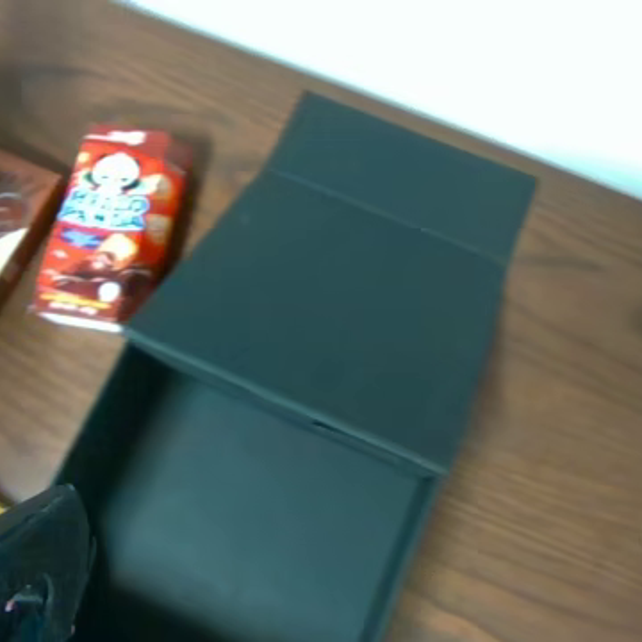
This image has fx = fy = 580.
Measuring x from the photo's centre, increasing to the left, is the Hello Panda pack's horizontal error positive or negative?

positive

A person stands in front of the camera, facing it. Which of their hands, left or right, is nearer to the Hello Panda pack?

right

